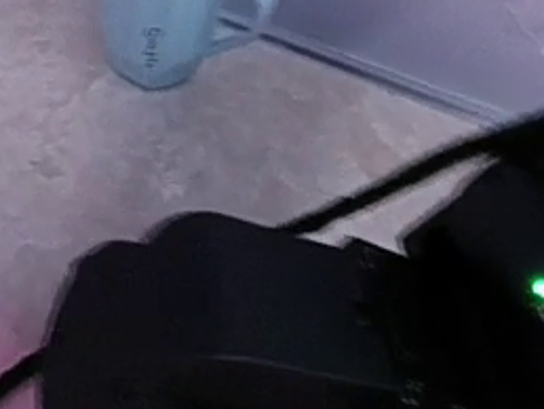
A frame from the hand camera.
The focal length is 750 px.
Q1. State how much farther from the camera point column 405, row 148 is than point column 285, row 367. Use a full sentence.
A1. The depth of point column 405, row 148 exceeds that of point column 285, row 367 by 35.5 cm.

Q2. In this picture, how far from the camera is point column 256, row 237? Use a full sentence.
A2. Point column 256, row 237 lies at roughly 15.2 cm from the camera.

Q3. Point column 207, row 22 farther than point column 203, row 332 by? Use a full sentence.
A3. Behind point column 203, row 332, at a greater camera distance, sits point column 207, row 22, by 32.0 cm.

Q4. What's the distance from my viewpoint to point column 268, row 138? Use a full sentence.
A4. Along the camera's viewing axis, point column 268, row 138 is 47.8 cm out.

